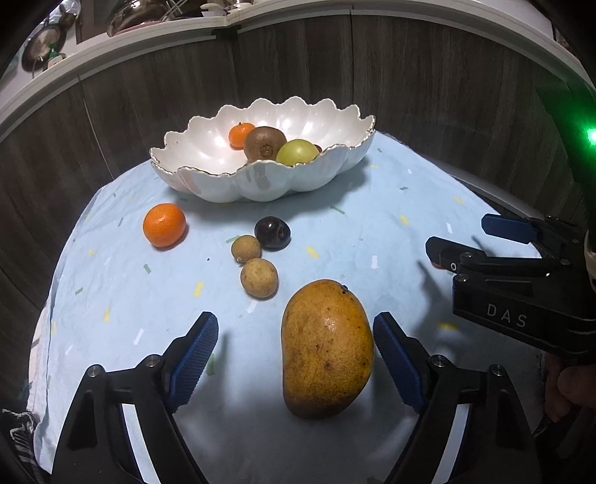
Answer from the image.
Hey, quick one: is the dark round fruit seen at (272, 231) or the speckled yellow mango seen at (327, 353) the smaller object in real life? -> the dark round fruit
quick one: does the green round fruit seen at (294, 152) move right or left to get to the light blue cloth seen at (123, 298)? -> left
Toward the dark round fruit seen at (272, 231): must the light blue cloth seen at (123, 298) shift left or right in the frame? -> right
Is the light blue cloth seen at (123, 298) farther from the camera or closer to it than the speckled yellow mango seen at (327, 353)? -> farther
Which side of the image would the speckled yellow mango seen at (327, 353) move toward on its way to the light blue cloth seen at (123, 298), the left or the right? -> left
